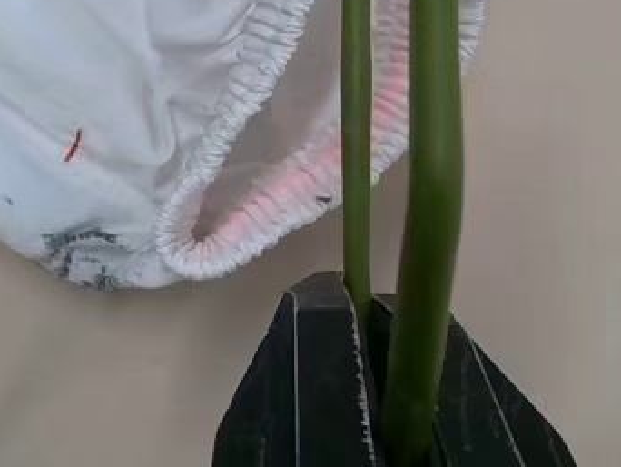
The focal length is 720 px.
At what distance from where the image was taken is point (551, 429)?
6.6 cm

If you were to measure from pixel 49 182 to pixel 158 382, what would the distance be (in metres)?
0.051

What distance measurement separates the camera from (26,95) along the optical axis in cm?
16.2

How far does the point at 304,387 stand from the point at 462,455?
1.6 cm

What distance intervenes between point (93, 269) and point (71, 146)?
0.028 metres

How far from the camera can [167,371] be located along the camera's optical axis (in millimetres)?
163

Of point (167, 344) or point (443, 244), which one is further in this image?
point (167, 344)

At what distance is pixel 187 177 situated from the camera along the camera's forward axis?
0.464 ft

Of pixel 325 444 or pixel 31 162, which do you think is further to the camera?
pixel 31 162

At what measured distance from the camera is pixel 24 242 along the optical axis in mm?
159

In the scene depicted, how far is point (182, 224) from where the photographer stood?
147mm

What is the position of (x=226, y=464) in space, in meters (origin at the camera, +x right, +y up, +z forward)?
(-0.007, -0.020, 0.062)

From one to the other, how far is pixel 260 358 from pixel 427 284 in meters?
0.022

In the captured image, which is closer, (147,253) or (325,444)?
(325,444)

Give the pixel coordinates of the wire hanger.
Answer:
(434, 100)

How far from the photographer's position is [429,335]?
0.202 feet

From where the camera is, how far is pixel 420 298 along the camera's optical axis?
2.38 inches

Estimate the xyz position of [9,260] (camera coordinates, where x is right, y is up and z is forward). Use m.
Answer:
(-0.069, -0.006, 0.164)
